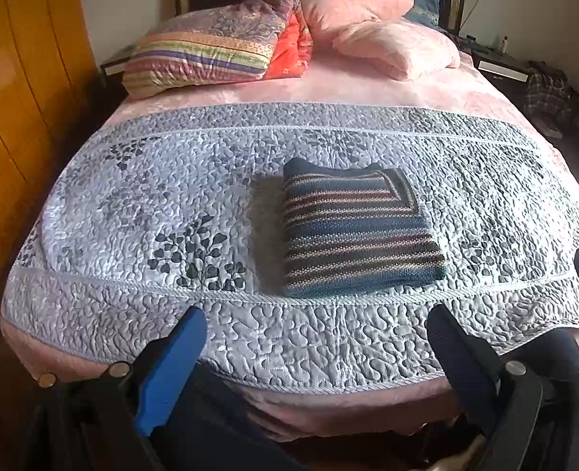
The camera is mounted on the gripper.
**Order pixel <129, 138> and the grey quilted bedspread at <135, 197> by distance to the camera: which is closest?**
The grey quilted bedspread at <135, 197>.

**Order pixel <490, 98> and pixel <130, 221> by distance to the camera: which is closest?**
Pixel <130, 221>.

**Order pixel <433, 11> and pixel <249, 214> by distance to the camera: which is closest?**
Pixel <249, 214>.

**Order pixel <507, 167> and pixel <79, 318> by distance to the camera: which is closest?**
Pixel <79, 318>.

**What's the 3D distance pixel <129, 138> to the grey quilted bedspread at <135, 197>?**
28.6cm.

